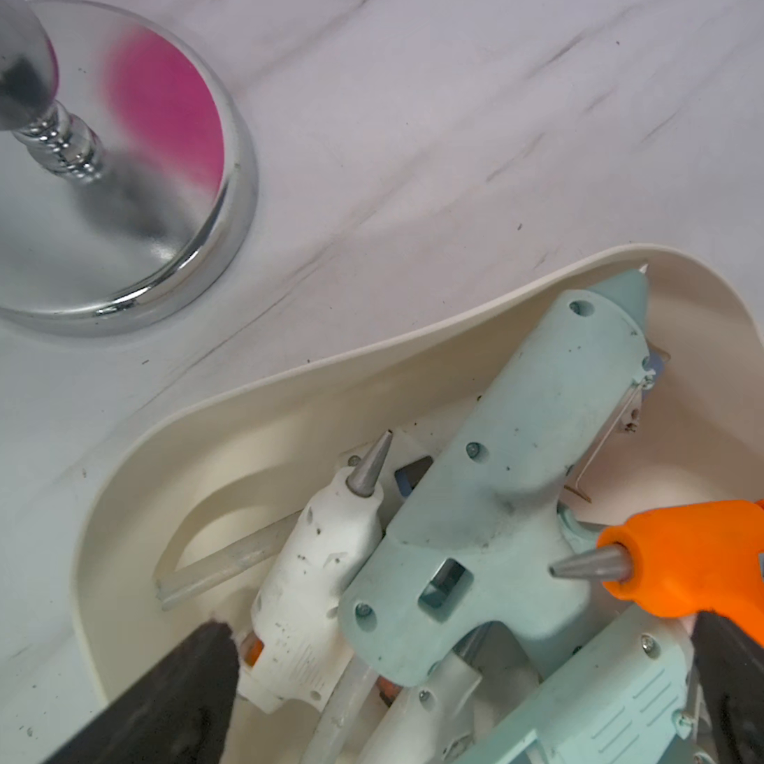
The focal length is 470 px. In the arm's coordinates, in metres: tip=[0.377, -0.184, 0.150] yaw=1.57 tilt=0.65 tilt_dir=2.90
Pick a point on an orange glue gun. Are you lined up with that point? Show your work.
Orange glue gun: pixel (717, 568)
Spot straight below the gripper: (421, 572)
Gap right in the picture ≈ 0.083 m
Gap up in the picture ≈ 0.003 m
Picture right, in the arm's axes = (cos(yaw), sin(yaw)) = (cos(1.57), sin(1.57)) = (0.001, 1.000)
Picture up, in the arm's axes = (-sin(yaw), cos(yaw)) = (-1.000, 0.001)
Move = gap right × picture right + gap up × picture up = 0.083 × (0.001, 1.000) + 0.003 × (-1.000, 0.001) = (-0.003, 0.083) m
Goal = tip + move = (0.377, -0.184) + (-0.003, 0.083) = (0.374, -0.101) m
Length of the move = √((-0.003)² + 0.083²) = 0.083 m
Lined up (within 0.02 m)? 0.083 ≥ 0.02, so no
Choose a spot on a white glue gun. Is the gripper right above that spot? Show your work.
White glue gun: pixel (319, 574)
Spot straight below the gripper: (421, 572)
Gap right in the picture ≈ -0.033 m
Gap up in the picture ≈ -0.005 m
Picture right, in the arm's axes = (cos(yaw), sin(yaw)) = (cos(1.57), sin(1.57)) = (0.001, 1.000)
Picture up, in the arm's axes = (-sin(yaw), cos(yaw)) = (-1.000, 0.001)
Move = gap right × picture right + gap up × picture up = -0.033 × (0.001, 1.000) + (-0.005) × (-1.000, 0.001) = (0.005, -0.033) m
Goal = tip + move = (0.377, -0.184) + (0.005, -0.033) = (0.382, -0.217) m
Length of the move = √(0.005² + (-0.033)²) = 0.033 m
Lined up (within 0.02 m)? 0.033 ≥ 0.02, so no
